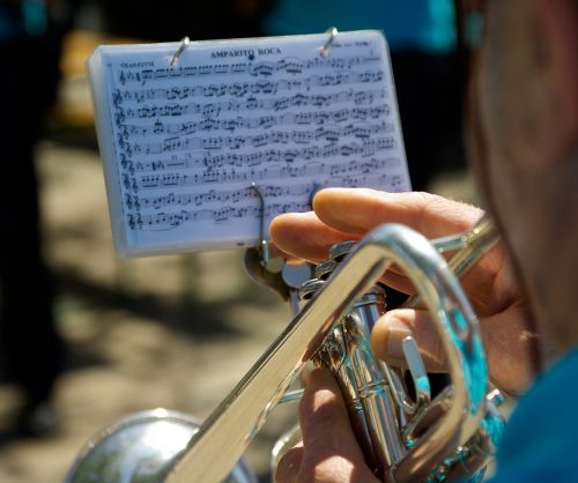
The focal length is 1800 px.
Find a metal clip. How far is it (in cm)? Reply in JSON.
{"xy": [261, 225], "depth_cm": 101.5}
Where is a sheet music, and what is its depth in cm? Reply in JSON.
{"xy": [239, 133], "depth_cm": 101.5}
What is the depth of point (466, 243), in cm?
87.1
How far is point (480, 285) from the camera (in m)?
0.99
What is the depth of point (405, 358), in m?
0.87
